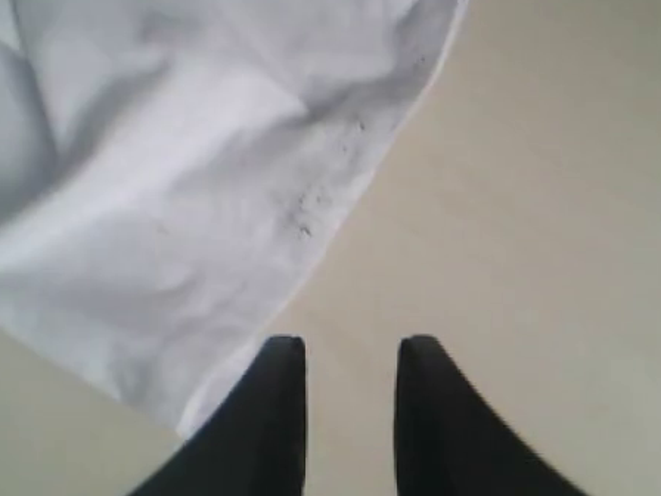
<question>How far back from the lens is the spot at pixel (427, 415) (centimeters)?</question>
<answer>9.1</answer>
<question>how far the spot at pixel (427, 415) from the spot at pixel (198, 294)
In centimeters, please.</question>
<answer>22.6</answer>
<question>How far from the camera would you say the spot at pixel (61, 256) is (centimeters)?</question>
<answer>31.4</answer>
<question>Give the depth of the spot at pixel (478, 138) relative to the camera. In centimeters, please.</question>
<answer>30.6</answer>
<question>Work out how far the spot at pixel (326, 194) is from the camera's viewpoint. In centimeters, please.</question>
<answer>30.8</answer>
